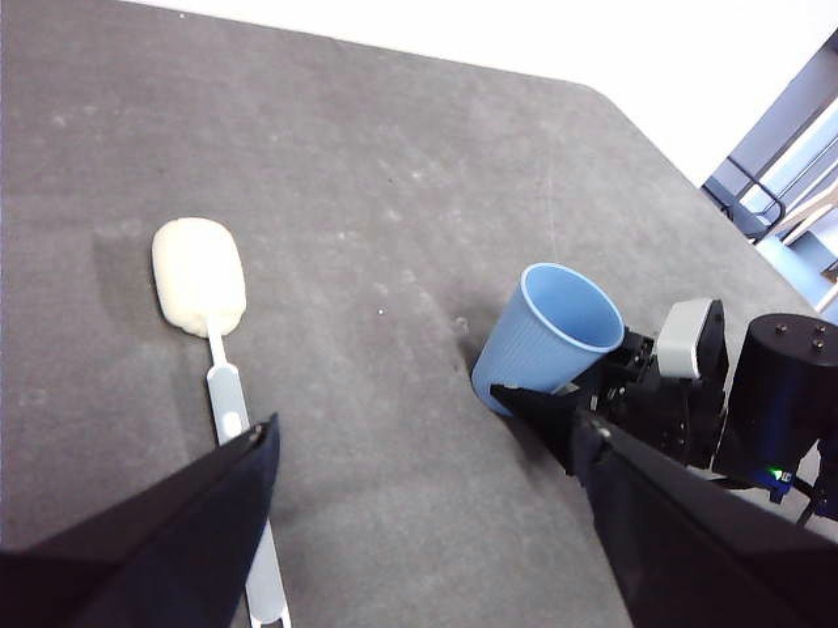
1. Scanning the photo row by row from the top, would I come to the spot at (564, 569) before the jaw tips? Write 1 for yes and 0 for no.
0.
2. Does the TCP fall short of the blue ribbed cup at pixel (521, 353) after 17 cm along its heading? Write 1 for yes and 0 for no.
1
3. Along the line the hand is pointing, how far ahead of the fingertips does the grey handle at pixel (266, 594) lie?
12.8 cm from the fingertips.
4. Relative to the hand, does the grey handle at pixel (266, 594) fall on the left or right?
Going by the photo, left.
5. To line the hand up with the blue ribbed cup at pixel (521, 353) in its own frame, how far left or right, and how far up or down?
Shift 6.5 cm to the right and 9.9 cm down.
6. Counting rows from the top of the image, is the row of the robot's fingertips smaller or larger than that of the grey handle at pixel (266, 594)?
The row number is smaller for the robot's fingertips.
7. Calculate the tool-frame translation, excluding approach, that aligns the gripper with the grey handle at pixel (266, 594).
The alignment correction needed for the grey handle at pixel (266, 594) in gripper coordinates is 8.5 cm to the left and 17.6 cm down.
